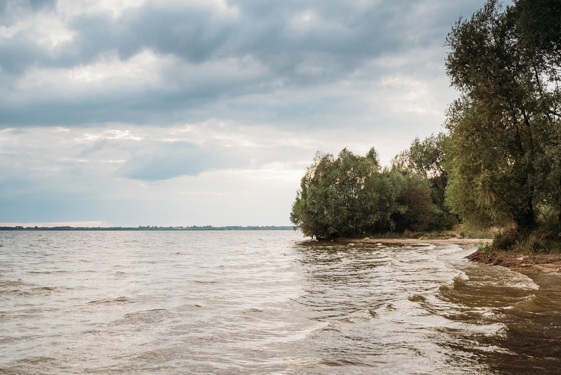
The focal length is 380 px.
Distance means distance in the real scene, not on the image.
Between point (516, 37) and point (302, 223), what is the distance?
1682 inches

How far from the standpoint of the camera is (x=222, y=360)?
258 inches

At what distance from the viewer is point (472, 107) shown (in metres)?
23.7

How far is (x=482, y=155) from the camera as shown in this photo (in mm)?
22129

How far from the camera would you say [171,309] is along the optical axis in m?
11.2

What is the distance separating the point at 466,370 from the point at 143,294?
11802 mm

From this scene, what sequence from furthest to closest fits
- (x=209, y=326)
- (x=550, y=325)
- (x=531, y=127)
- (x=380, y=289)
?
1. (x=531, y=127)
2. (x=380, y=289)
3. (x=209, y=326)
4. (x=550, y=325)

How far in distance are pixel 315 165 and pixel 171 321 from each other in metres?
55.7

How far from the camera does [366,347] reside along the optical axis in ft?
22.9

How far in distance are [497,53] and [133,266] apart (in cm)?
2722

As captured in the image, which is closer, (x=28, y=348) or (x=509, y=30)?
(x=28, y=348)

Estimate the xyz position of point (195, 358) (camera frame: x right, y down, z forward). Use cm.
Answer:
(-150, 305, 671)

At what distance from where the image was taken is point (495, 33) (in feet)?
74.5

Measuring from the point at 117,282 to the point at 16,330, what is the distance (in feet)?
28.1

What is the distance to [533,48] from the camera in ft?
67.9

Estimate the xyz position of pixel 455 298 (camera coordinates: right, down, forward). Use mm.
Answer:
(5459, 3457, 11347)

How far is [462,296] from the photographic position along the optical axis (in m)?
11.5

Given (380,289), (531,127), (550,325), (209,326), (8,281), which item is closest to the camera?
(550,325)

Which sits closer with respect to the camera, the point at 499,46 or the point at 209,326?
the point at 209,326

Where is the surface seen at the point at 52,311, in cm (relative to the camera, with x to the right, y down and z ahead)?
(-660, 361, 1121)

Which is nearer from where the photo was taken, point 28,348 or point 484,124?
point 28,348

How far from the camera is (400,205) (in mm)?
61651

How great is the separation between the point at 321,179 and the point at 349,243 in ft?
39.0
